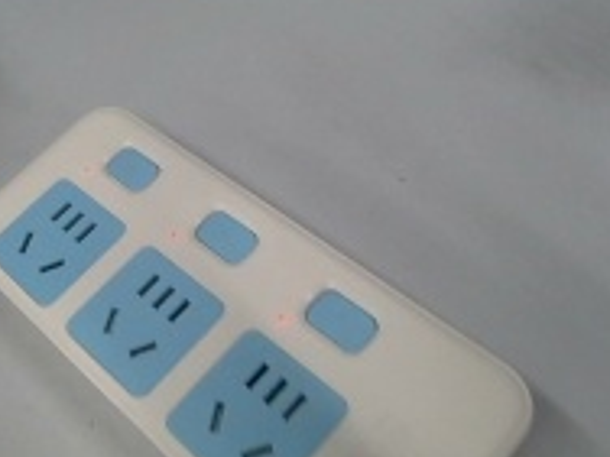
depth of the spot at pixel x=244, y=439 = 170 mm
closest between the spot at pixel x=413, y=231 and the spot at pixel x=141, y=325 = the spot at pixel x=141, y=325
the spot at pixel x=378, y=189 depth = 238 mm
the spot at pixel x=92, y=354 z-depth = 186 mm
depth of the spot at pixel x=154, y=231 = 205 mm
camera depth of the spot at pixel x=442, y=371 = 174 mm
